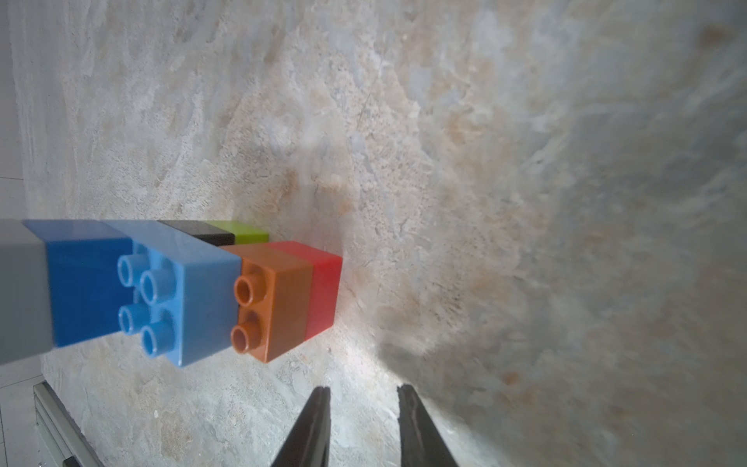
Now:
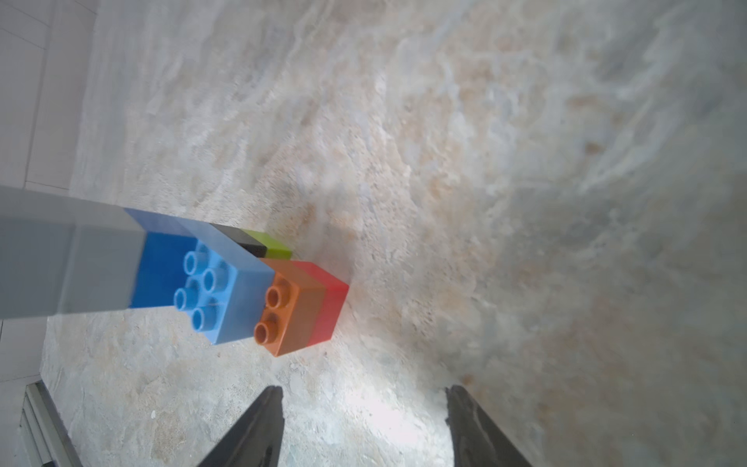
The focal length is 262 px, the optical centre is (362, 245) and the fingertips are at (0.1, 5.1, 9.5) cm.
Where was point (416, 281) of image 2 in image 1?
[437, 259]
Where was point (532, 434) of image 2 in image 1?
[601, 443]
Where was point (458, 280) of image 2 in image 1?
[494, 255]
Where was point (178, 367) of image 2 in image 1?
[171, 367]
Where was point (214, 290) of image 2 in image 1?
[158, 299]
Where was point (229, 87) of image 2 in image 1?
[169, 25]
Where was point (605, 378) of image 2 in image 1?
[713, 375]
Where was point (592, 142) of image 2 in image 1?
[712, 26]
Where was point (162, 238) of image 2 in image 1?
[75, 247]
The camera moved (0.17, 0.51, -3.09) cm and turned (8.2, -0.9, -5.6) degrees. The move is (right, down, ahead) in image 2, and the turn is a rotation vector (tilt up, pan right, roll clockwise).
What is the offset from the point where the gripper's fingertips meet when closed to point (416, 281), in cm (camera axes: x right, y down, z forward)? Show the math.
In image 1: (437, 259)
Lens distortion: small
Without the rotation = (437, 259) rotated by (-8.2, 0.9, 5.6) degrees = (439, 305)
Parallax in y = 305 - 281 = 24 px
Pixels from centre = 305 - 245 = 60 px
Depth = (focal length * move down - pixels from centre * move ahead) / parallax = (262 * 0.51 - 60 * (-3.09)) / 24 = (133.62 - (-185.4)) / 24 = 319.02 / 24 = 13.3 cm
Right of the camera = (x - centre x) * depth / focal length = (416 - 362) * 13.3 / 262 = 2.7 cm
Down from the camera = (y - centre y) * depth / focal length = (281 - 245) * 13.3 / 262 = 1.8 cm
Offset = (right, down, depth) - fingertips = (2.7, 1.8, 13.3) - (0.1, 5.1, 9.5) = (2.6, -3.3, 3.8) cm
Between the fingers? no
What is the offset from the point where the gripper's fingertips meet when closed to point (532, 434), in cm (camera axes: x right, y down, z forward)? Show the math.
In image 1: (601, 443)
Lens distortion: small
Without the rotation = (601, 443) rotated by (-8.2, 0.9, 5.6) degrees = (618, 541)
Parallax in y = 541 - 434 = 107 px
Pixels from centre = 541 - 245 = 296 px
Depth = (focal length * move down - pixels from centre * move ahead) / parallax = (262 * 0.51 - 296 * (-3.09)) / 107 = (133.62 - (-914.64)) / 107 = 1048.26 / 107 = 9.8 cm
Right of the camera ≈ 6.4 cm
Down from the camera ≈ 6.6 cm
Offset = (right, down, depth) - fingertips = (6.4, 6.6, 9.8) - (0.1, 5.1, 9.5) = (6.3, 1.5, 0.3) cm
Between the fingers? no
